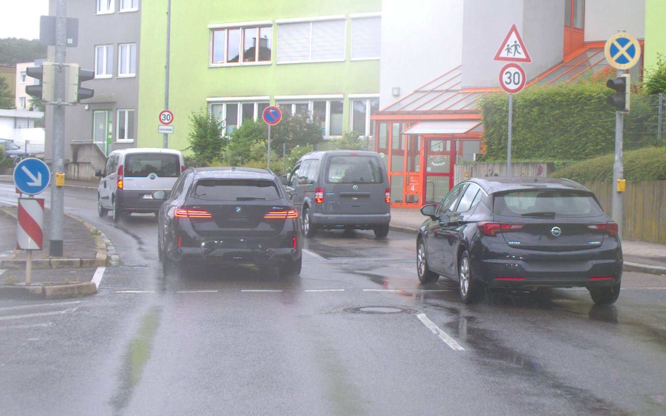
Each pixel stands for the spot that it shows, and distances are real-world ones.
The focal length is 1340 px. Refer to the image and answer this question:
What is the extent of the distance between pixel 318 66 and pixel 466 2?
9607 mm

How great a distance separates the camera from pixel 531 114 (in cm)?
3285

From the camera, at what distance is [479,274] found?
49.7 feet

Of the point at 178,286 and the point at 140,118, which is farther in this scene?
the point at 140,118

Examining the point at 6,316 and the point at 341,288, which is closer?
the point at 6,316

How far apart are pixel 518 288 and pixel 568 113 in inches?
687

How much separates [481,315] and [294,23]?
142ft

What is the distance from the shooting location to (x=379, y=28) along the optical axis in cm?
5387

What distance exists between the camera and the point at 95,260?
1994 cm

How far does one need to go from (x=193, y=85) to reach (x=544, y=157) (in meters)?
30.7

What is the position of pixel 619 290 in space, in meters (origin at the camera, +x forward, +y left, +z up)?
(14.56, -3.11, -0.89)

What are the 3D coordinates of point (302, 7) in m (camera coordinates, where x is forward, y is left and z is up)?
(56.49, 1.30, 8.38)

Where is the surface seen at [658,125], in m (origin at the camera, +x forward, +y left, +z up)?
(30.03, -7.27, 1.83)

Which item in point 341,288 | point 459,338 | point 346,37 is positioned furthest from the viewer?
point 346,37

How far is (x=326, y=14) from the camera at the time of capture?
5550 centimetres

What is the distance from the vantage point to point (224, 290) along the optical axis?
1695cm

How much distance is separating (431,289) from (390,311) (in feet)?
8.87

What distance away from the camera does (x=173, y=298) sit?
1559 cm

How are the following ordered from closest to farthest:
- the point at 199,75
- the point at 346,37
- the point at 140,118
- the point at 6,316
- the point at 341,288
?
the point at 6,316 → the point at 341,288 → the point at 346,37 → the point at 199,75 → the point at 140,118

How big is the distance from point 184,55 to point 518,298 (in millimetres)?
47953

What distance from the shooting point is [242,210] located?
17.3m

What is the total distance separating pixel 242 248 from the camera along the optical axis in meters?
17.3

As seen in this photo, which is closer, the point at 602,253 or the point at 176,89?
the point at 602,253
